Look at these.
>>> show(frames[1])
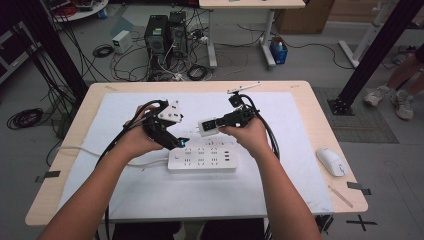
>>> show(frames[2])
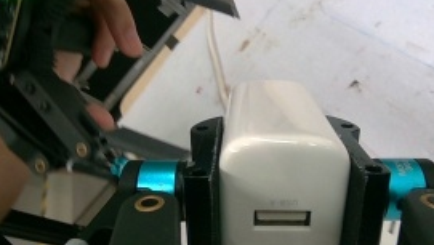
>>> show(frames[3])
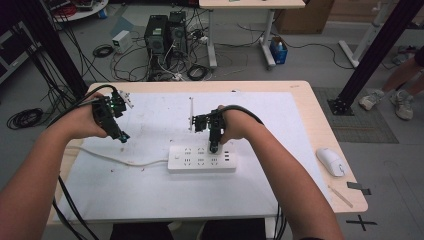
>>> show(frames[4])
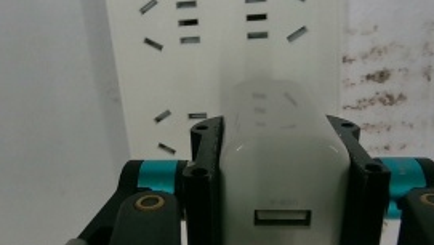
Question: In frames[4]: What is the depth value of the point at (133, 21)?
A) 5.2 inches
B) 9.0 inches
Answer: A) 5.2 inches

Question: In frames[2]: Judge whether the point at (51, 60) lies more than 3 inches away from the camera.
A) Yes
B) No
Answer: A) Yes

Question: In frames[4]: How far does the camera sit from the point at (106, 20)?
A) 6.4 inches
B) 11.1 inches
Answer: A) 6.4 inches

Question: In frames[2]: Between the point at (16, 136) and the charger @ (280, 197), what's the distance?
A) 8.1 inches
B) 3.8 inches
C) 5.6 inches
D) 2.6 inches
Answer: C) 5.6 inches

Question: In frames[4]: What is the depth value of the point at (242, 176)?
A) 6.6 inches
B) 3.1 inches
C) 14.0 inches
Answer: B) 3.1 inches

